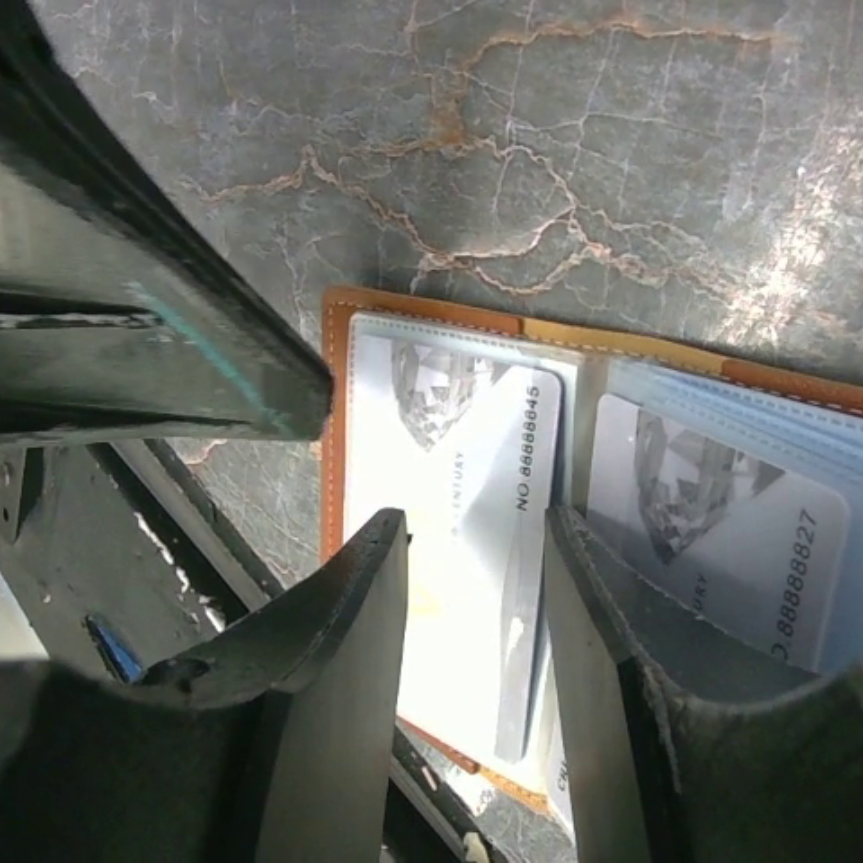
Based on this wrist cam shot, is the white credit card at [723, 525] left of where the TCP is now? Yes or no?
No.
